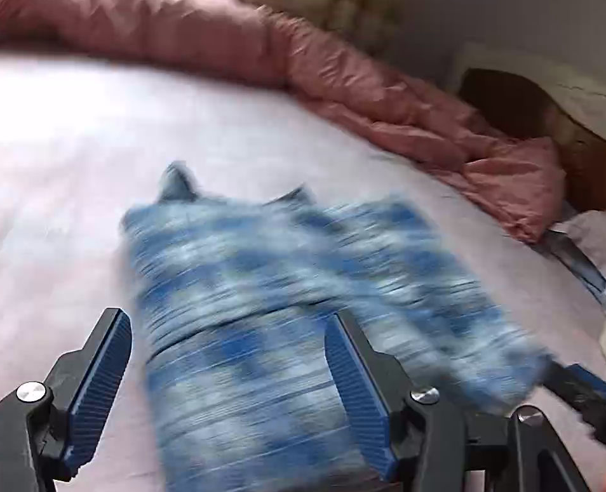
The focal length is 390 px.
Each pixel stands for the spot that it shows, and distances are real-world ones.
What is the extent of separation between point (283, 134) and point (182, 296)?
53.2cm

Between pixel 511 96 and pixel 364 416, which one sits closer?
pixel 364 416

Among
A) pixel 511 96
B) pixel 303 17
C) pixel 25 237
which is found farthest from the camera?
pixel 511 96

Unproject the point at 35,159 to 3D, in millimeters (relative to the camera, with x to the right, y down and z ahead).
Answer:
(-250, -80, 299)

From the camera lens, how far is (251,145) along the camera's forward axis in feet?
1.82

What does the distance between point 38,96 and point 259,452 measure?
1.729ft

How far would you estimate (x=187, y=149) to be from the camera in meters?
0.45

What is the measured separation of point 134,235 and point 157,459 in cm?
13.6

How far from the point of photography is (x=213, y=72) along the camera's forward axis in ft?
2.85

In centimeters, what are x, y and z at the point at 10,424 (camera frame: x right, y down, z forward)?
(-5.4, 3.7, 5.4)

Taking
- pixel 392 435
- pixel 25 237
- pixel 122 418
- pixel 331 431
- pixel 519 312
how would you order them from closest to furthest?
pixel 392 435 < pixel 331 431 < pixel 122 418 < pixel 25 237 < pixel 519 312

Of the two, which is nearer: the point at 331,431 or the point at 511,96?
the point at 331,431

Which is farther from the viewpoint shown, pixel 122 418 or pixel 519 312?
pixel 519 312

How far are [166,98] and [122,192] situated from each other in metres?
0.35

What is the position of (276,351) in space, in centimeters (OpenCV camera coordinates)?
(-1.1, 4.5, 16.4)

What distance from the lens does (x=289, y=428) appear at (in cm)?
13.6

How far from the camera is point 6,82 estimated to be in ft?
1.35

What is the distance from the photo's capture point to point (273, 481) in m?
0.12

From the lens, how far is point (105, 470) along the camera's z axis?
136 mm

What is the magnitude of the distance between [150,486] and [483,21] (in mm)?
1932

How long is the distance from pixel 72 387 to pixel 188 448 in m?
0.07

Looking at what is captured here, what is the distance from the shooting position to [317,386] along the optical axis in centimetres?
15.1

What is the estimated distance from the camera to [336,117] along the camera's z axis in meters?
0.90
